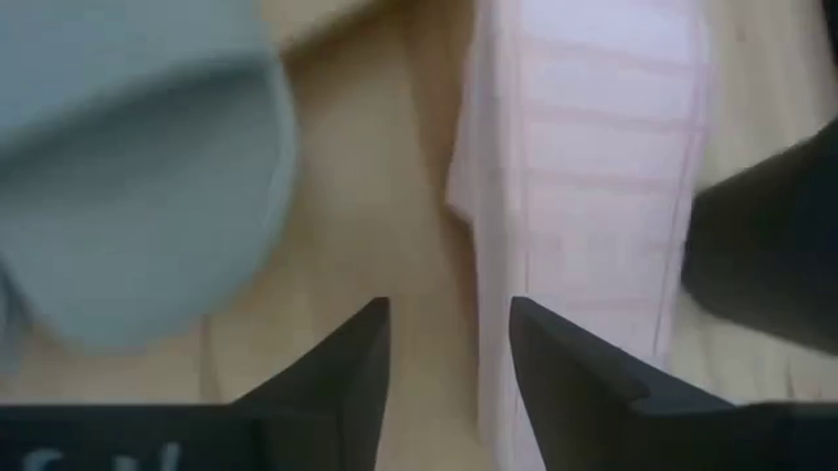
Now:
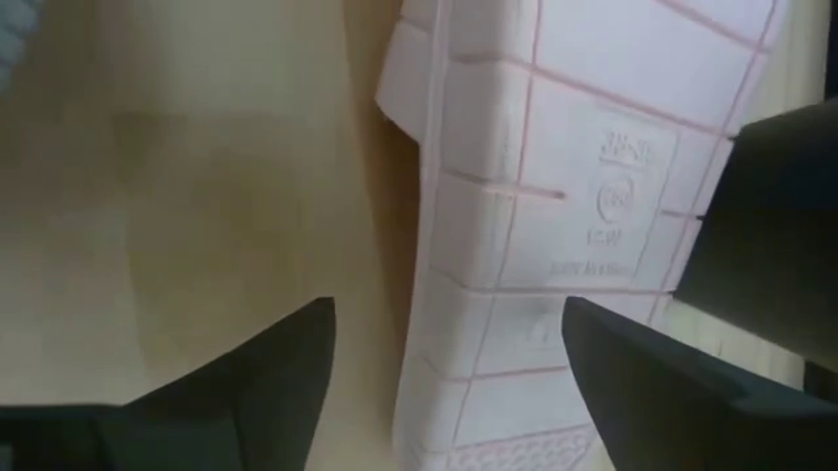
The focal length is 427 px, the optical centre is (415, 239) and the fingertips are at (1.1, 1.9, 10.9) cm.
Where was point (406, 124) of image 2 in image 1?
[464, 207]
